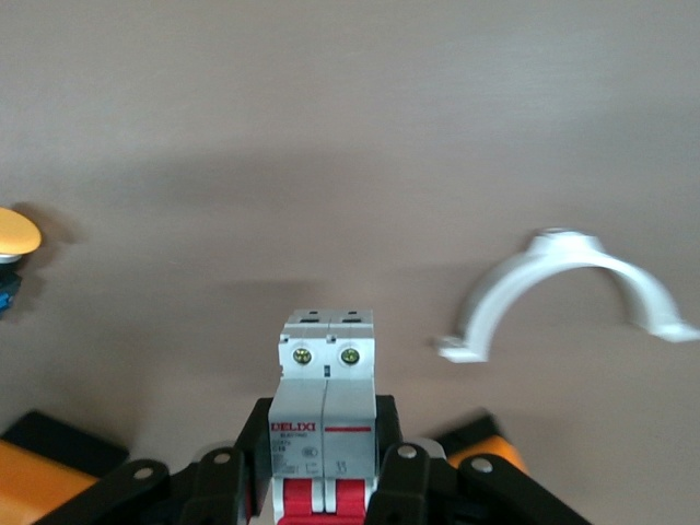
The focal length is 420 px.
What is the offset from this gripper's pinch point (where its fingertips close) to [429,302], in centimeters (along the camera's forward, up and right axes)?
(11.0, 3.5, 6.0)

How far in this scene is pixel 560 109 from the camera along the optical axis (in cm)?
23.9

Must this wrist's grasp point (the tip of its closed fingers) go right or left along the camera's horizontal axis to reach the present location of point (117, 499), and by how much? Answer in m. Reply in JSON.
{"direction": "left", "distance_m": 0.044}

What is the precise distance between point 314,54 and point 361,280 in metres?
0.134

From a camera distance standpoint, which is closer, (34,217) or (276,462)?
(276,462)

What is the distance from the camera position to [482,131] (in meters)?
0.243

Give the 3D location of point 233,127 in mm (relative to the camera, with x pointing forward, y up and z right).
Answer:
(244, 79, -69)

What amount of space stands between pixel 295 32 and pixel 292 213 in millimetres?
100

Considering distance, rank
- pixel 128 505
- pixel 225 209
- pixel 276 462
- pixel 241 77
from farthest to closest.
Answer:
1. pixel 225 209
2. pixel 241 77
3. pixel 276 462
4. pixel 128 505

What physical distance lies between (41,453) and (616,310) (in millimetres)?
389

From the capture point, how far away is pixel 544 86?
0.236m

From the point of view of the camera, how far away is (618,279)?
264mm

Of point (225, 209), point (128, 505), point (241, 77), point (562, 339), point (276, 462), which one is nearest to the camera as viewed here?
point (128, 505)

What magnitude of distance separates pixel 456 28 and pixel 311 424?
213mm

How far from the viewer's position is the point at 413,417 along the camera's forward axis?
0.980 feet

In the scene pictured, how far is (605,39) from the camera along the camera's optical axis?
0.229 m

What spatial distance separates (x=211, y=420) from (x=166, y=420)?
0.107 feet

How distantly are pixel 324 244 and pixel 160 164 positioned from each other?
0.356ft

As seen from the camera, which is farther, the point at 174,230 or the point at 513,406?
the point at 513,406

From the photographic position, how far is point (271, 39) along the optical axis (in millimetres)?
231

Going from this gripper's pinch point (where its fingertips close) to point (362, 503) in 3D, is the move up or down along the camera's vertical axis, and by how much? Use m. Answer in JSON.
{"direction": "down", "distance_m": 0.020}

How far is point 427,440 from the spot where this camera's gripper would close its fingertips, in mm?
114

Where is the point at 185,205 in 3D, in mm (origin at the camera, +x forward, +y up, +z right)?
(257, 36, -102)

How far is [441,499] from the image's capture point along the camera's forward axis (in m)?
0.104

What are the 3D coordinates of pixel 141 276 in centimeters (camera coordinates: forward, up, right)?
(27.1, -0.8, -13.6)

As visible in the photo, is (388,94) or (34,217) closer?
(388,94)

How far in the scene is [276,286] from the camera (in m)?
0.272
